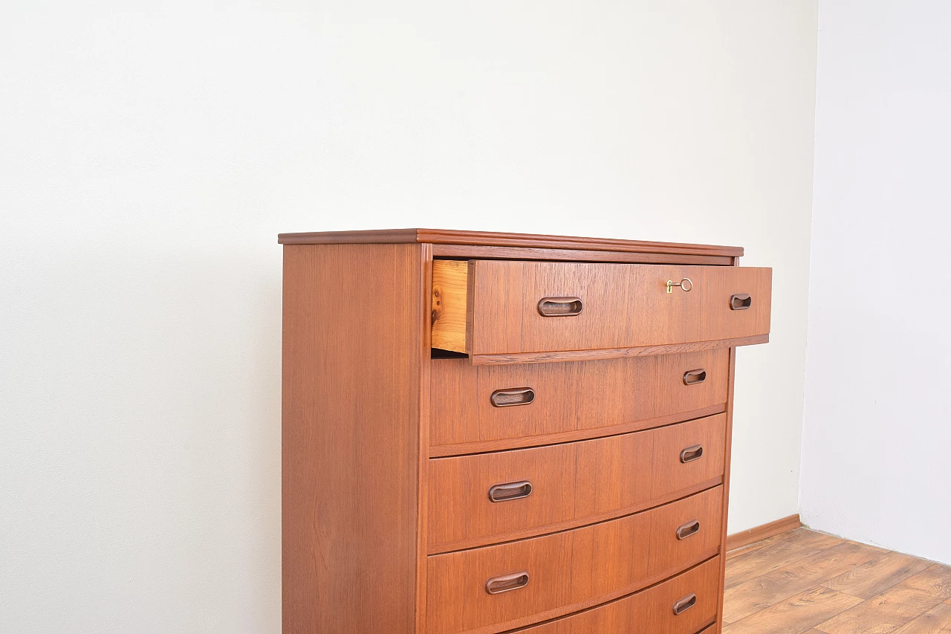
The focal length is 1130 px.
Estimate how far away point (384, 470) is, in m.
2.121
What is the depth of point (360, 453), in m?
2.180
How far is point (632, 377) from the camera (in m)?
2.389
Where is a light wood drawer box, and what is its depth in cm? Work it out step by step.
Position in the image: (593, 305)
Edge pixels: (435, 308), (770, 302)
Size in pixels = √((770 - 435)² + (308 - 302)²) = 335 px
Actual size ≈ 63.0 cm
Distance = focal length · actual size / size in pixels = 1130 · 63.0 / 335 = 212.5 cm
